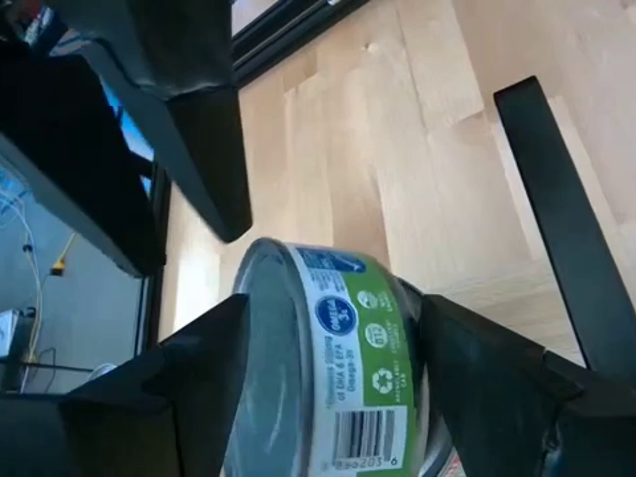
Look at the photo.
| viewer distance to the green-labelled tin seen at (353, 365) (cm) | 9.6 |
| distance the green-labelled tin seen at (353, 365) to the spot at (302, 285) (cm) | 2.2 |
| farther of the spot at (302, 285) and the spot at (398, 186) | spot at (398, 186) |
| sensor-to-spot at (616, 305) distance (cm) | 8.6 |
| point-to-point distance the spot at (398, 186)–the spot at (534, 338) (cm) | 16.4 |
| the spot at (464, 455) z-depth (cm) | 8.6 |
